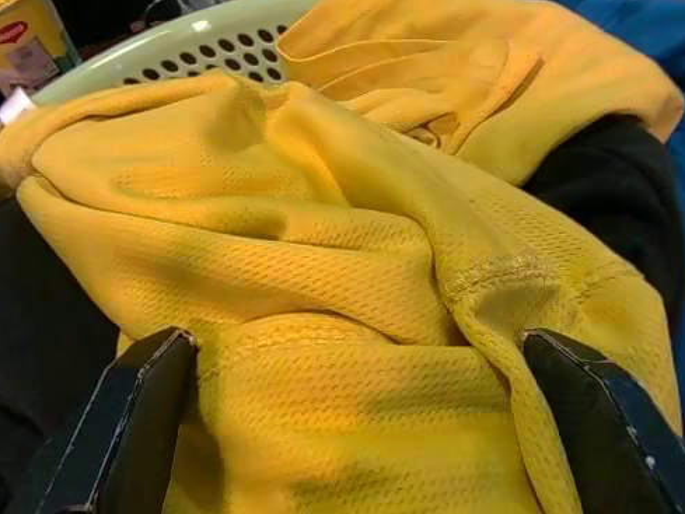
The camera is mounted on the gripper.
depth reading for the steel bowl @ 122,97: not in frame
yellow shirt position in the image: 341,308
